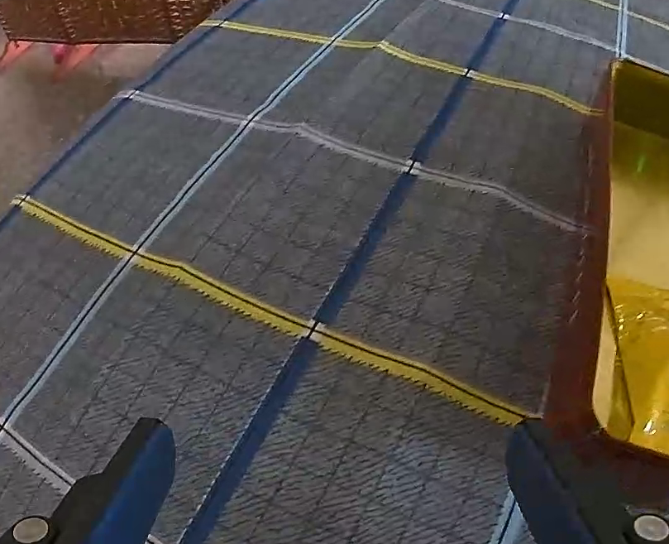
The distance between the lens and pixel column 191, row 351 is 8.2 inches.
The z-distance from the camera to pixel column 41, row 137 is 53.5 inches.
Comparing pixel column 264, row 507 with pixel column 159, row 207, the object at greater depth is pixel column 159, row 207.
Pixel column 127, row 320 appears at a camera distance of 8.5 inches.
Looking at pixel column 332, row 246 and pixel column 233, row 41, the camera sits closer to pixel column 332, row 246.
